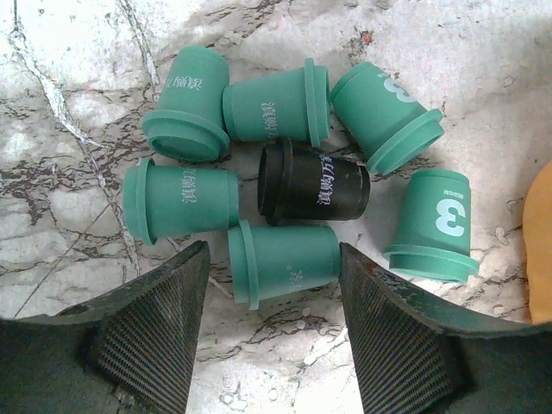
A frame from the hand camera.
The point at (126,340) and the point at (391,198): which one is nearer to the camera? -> point at (126,340)
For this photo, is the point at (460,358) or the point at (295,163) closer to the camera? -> point at (460,358)
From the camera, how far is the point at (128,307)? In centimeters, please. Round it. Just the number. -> 8
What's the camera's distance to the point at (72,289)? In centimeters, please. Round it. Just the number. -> 16
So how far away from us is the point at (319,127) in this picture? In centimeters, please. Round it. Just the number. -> 13
